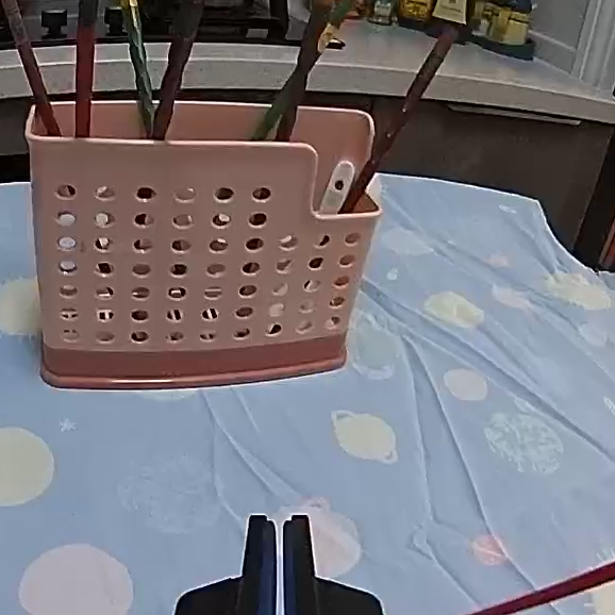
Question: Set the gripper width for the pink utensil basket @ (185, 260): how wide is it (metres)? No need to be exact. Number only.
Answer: 0.18

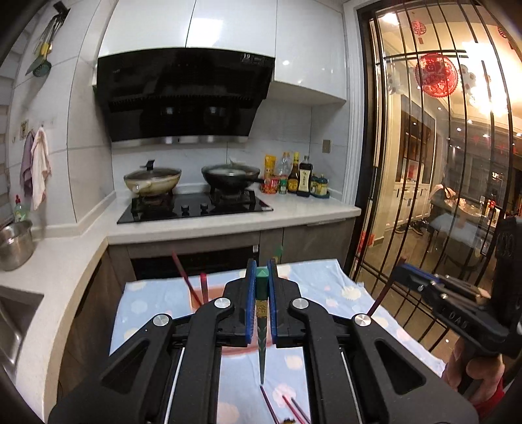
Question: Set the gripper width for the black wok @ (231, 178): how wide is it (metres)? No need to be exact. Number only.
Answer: 0.16

